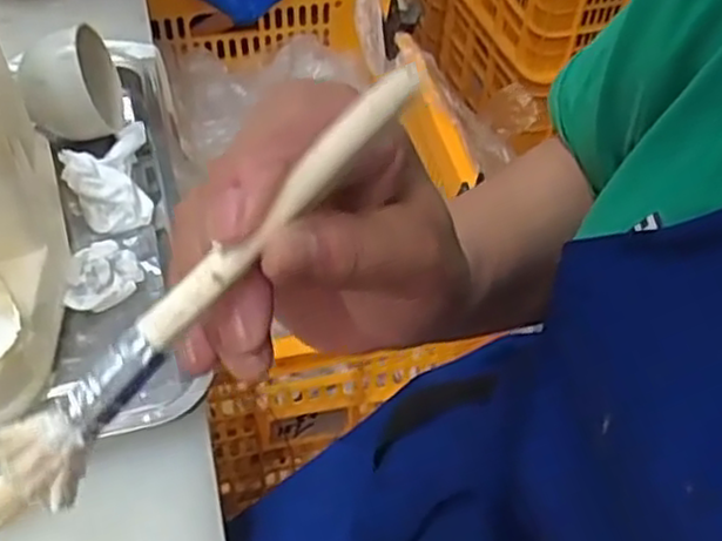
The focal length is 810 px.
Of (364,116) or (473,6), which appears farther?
(473,6)

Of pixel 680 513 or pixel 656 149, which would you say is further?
pixel 656 149

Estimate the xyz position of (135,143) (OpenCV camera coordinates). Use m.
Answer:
(-0.185, -0.104, 0.667)

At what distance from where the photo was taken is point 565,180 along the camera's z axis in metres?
0.41

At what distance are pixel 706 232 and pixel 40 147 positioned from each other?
561mm

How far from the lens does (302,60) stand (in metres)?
1.14

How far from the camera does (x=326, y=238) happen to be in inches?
8.42

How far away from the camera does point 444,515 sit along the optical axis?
416mm

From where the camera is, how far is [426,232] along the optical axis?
0.24 metres

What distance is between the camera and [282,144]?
204 millimetres

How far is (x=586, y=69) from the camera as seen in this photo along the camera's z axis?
0.40m

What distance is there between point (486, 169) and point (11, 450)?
3.066ft

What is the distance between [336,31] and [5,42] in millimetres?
495

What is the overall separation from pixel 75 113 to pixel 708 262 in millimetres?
557

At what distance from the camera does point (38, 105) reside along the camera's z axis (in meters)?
0.66

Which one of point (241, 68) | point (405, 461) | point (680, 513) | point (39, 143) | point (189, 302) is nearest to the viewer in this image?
point (189, 302)

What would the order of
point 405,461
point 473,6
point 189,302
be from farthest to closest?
1. point 473,6
2. point 405,461
3. point 189,302

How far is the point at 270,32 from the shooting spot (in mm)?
1172

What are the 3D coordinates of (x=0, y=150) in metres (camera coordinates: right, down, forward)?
(-0.217, -0.072, 0.488)

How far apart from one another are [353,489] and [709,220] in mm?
355

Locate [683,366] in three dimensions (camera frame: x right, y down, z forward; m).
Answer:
(0.097, 0.029, 0.246)

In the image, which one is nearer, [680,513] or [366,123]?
[366,123]

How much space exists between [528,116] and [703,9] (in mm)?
722
